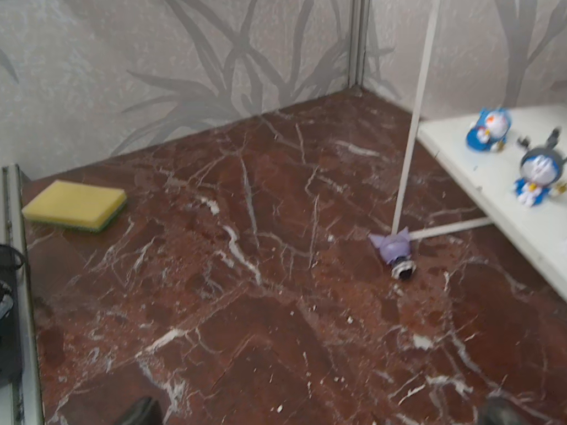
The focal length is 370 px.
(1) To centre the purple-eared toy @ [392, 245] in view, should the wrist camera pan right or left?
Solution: right
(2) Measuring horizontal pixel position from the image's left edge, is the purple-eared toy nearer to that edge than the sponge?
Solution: no
